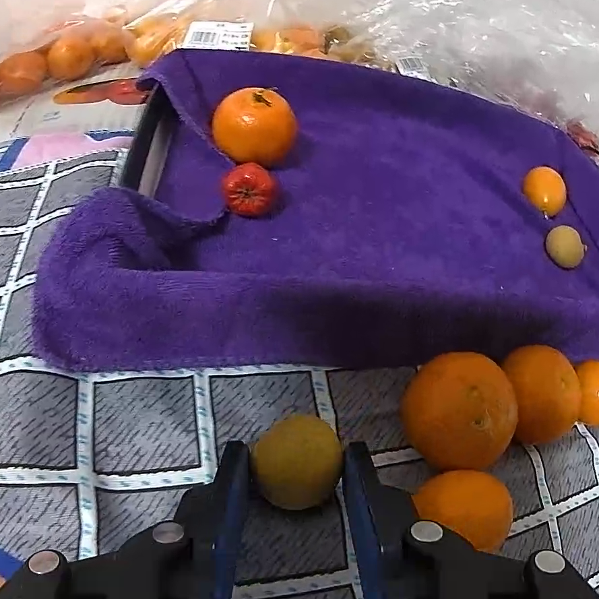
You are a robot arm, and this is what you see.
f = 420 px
In this image, which is closer: the tangerine at (457,408) or the small red fruit at (251,189)? Reply in plain English.
In this photo, of the tangerine at (457,408) and the small red fruit at (251,189), the one closer to the camera is the tangerine.
From this photo, how wide is the small red fruit at (251,189) in cm? Reply in plain English.
The small red fruit at (251,189) measures 2.3 centimeters across.
